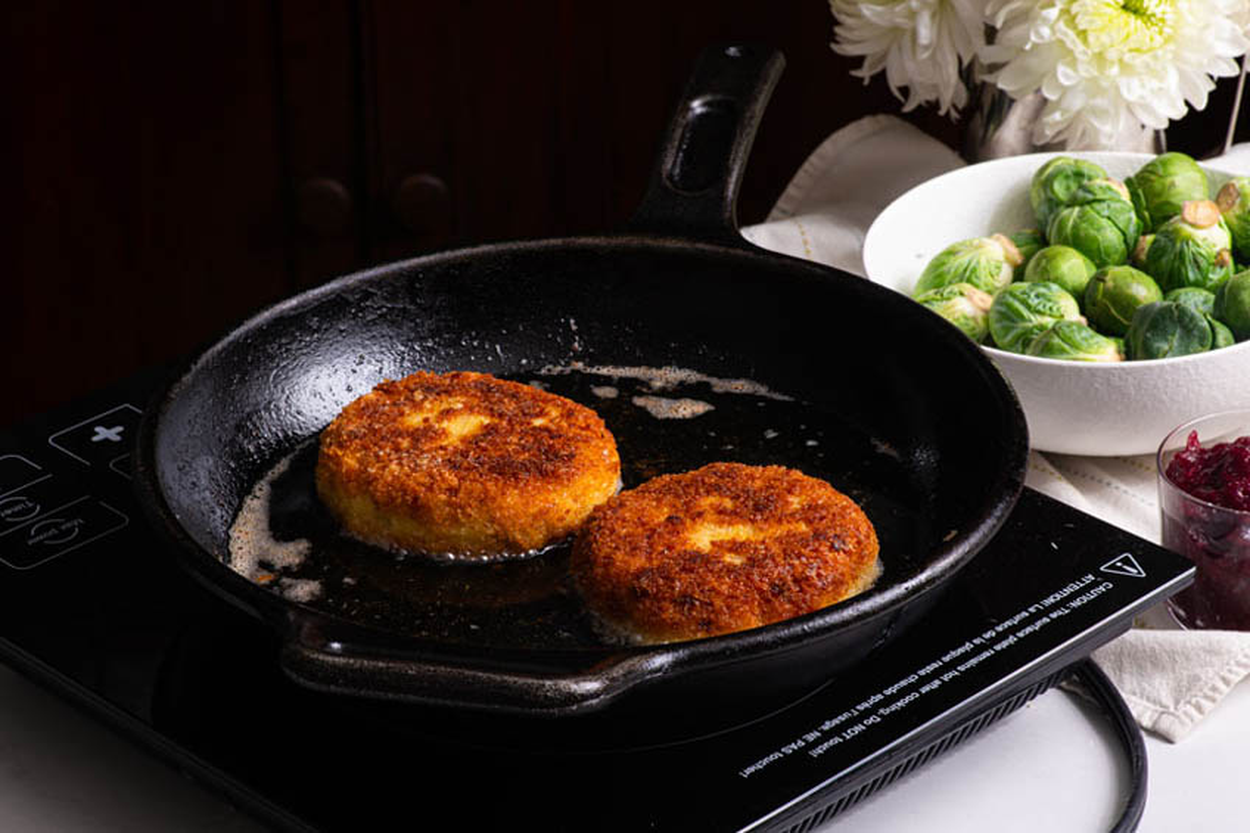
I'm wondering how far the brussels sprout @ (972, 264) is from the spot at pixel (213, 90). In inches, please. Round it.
It's about 17 in.

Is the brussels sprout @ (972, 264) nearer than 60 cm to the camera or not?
no

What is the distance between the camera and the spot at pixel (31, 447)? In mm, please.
I'd say 715 mm.

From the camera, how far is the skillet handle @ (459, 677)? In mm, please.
Looks like 529 mm.

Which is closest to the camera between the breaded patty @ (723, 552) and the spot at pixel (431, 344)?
The breaded patty @ (723, 552) is nearer.

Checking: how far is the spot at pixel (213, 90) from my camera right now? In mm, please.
1078 mm.

